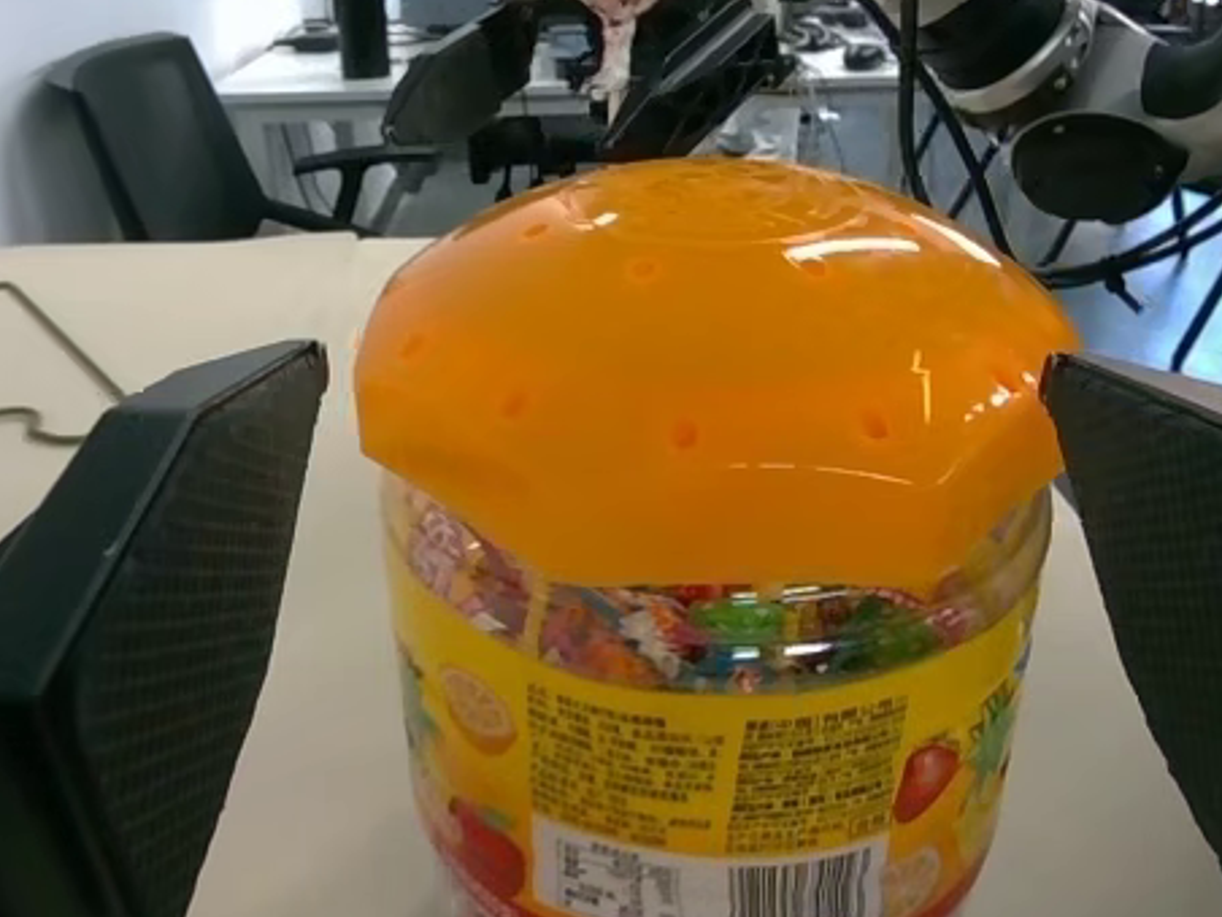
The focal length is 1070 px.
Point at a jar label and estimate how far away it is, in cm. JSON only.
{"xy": [698, 807], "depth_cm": 17.1}
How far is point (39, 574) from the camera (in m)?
0.06
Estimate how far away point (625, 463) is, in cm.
14.5
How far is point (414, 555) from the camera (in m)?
0.19
